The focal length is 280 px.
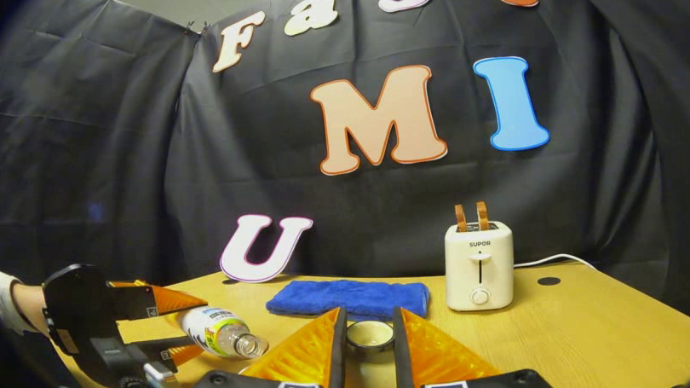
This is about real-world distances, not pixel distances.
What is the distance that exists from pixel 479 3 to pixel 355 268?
1.099 meters

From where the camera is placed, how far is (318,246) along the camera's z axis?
84.7cm

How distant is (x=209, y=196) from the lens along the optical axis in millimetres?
1007

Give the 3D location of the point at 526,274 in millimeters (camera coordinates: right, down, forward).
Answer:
(429, 223, 527)

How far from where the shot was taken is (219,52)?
1108 millimetres

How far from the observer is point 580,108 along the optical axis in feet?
1.604

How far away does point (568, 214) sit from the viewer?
0.517 m

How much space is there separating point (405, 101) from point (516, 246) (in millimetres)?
546

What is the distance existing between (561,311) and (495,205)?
0.368 metres

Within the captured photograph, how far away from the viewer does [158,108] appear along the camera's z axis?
104.4 cm

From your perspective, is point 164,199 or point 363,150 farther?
point 164,199

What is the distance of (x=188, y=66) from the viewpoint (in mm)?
1193

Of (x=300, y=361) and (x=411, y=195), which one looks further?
(x=411, y=195)

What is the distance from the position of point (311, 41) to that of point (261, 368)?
107.8 centimetres

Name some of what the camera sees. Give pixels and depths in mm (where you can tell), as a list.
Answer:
- teacup lid [370, 335]
- light wood-grain bench [593, 356]
- folded blue cloth [347, 298]: 495 mm
- white toaster [479, 267]: 396 mm

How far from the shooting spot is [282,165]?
884 mm

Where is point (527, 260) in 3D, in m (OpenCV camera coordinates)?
(0.467, 0.199, 0.574)

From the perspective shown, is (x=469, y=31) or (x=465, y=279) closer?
(x=465, y=279)
